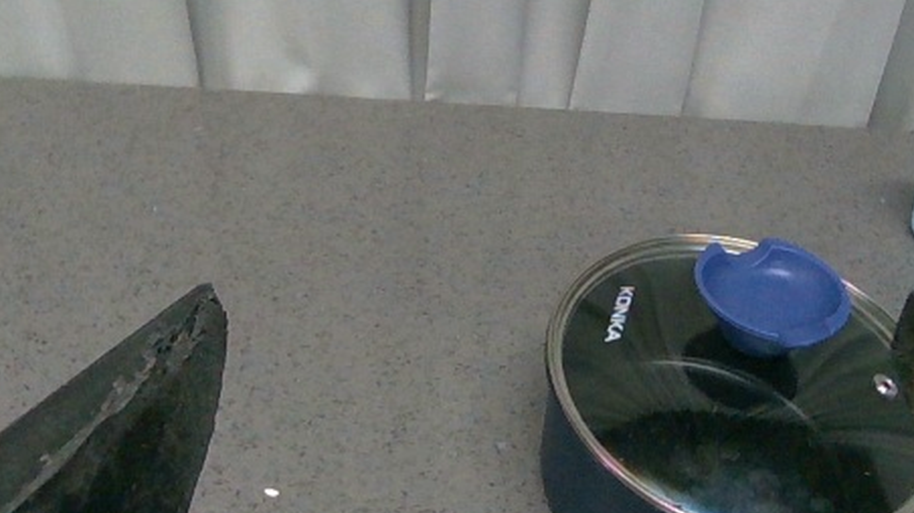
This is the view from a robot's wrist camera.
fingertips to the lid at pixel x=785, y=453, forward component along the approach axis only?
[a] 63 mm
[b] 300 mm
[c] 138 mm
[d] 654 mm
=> c
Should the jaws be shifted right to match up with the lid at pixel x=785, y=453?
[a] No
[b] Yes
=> b
